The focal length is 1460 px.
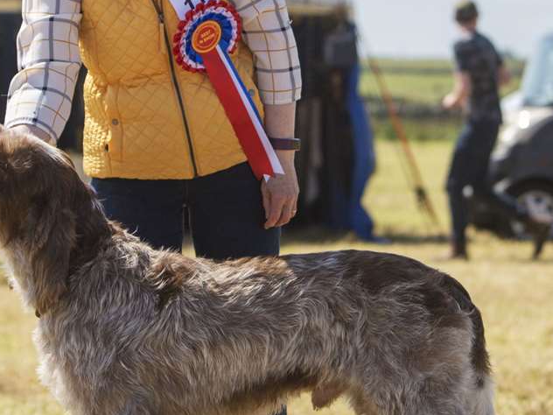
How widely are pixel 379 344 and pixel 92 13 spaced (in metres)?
1.25

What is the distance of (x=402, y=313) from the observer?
3994 mm

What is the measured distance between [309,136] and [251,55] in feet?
33.7

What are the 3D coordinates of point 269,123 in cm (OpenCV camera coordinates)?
(-2, -25, 438)

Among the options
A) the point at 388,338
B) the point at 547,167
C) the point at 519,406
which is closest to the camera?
the point at 388,338

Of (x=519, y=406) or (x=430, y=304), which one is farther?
(x=519, y=406)

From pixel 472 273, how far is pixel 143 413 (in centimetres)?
793

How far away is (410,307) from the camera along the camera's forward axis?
4.01 meters

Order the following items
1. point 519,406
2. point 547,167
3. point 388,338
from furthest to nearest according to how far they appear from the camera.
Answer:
point 547,167, point 519,406, point 388,338

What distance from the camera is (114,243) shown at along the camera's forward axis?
4094mm

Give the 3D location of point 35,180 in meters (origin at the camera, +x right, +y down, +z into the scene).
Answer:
(-0.64, -0.07, 3.90)

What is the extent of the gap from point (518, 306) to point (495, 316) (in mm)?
508

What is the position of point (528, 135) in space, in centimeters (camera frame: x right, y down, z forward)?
(243, -70, 1412)

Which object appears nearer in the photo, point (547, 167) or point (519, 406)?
point (519, 406)

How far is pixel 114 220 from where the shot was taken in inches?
172

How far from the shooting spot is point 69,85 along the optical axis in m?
4.20

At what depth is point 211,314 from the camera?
3998mm

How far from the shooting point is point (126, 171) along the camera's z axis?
170 inches

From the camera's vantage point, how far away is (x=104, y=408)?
4.03 meters

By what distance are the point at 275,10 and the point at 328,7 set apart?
433 inches

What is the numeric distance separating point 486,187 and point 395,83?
57747 millimetres

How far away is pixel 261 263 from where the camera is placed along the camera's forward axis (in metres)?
4.10

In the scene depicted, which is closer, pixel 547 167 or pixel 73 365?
pixel 73 365
